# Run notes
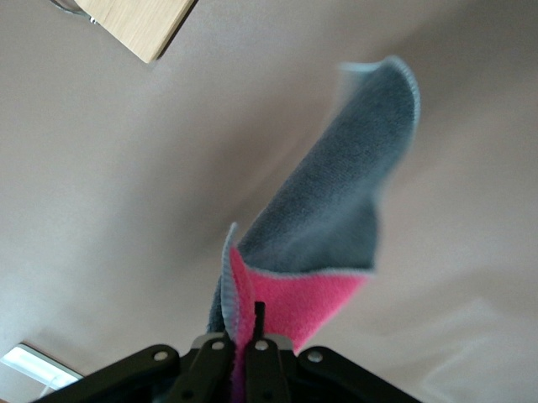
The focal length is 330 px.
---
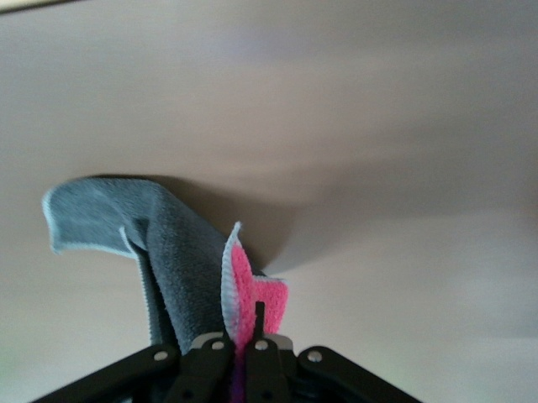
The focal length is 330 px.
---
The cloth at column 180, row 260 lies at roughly 18 centimetres from the camera.
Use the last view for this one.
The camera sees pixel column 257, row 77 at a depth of 19 centimetres.
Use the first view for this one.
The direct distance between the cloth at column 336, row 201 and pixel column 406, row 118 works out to 10 centimetres.
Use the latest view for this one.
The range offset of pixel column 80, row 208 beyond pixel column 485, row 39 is 7 centimetres.
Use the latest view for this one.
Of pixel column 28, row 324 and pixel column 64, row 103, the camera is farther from pixel column 28, row 324.
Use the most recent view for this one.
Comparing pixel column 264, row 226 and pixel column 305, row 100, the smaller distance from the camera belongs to pixel column 305, row 100.
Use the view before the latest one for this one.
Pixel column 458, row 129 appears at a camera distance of 34 centimetres.
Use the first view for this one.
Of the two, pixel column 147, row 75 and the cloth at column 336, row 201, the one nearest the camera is the cloth at column 336, row 201.
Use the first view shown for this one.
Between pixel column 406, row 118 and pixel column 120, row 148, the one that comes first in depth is pixel column 406, row 118.
